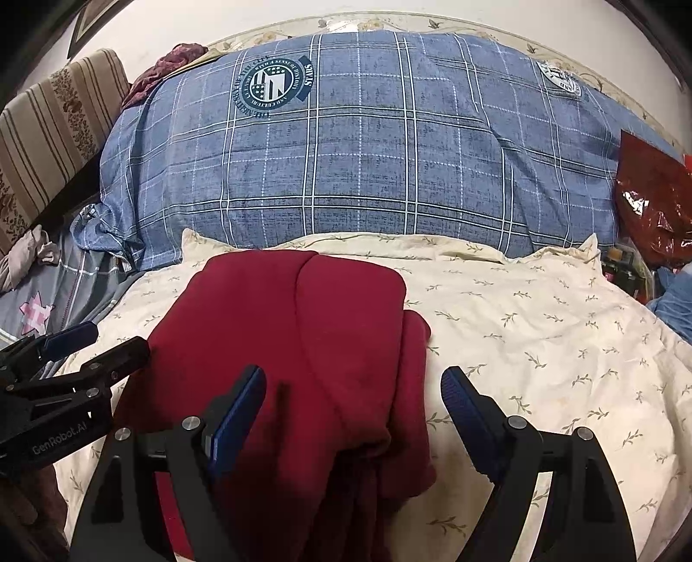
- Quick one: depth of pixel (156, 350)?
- That's 14.2 centimetres.
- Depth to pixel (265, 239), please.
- The depth is 41.8 centimetres.
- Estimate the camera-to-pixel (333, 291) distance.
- That's 18.4 centimetres.
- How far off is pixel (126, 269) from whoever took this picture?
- Looks like 40.9 centimetres.
